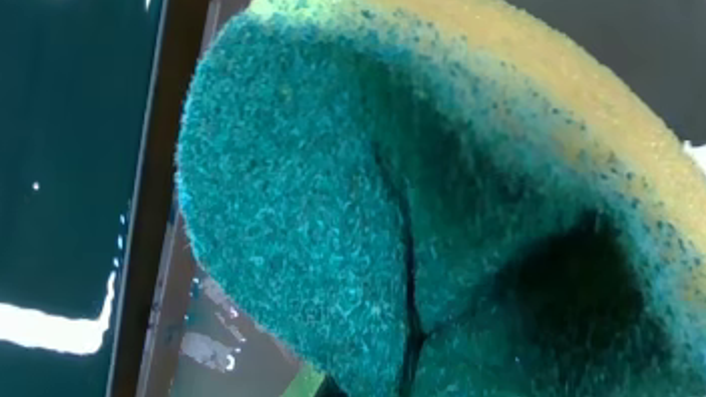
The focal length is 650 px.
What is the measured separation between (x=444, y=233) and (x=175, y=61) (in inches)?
7.59

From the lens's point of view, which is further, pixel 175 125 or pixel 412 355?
pixel 175 125

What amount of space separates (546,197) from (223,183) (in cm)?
3.7

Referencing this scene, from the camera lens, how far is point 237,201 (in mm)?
78

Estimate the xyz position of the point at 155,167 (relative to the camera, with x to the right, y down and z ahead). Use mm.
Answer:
(-75, -12, 254)

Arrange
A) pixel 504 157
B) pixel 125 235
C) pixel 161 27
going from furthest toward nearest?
pixel 125 235, pixel 161 27, pixel 504 157

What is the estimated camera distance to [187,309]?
275mm

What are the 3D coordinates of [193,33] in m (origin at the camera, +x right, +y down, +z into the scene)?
(-0.057, -0.060, 0.237)

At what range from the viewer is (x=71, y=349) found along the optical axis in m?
0.28

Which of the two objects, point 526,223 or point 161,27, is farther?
point 161,27

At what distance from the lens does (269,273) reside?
7.8 centimetres

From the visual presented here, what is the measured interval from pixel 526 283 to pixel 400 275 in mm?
14

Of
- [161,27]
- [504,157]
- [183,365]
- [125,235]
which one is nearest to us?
[504,157]

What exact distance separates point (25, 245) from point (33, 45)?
0.253 feet

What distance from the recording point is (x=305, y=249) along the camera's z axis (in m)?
0.08

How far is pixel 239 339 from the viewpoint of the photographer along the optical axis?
0.28 metres

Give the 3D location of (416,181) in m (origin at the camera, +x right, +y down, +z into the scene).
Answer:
(0.007, -0.002, 0.071)

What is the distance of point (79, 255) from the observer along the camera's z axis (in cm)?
26.3

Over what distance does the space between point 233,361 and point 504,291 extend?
0.756 feet

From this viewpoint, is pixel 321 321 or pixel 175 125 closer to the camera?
pixel 321 321

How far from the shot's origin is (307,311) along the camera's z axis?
0.08 metres

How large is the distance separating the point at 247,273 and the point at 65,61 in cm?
19.1

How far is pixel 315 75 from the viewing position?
71 millimetres
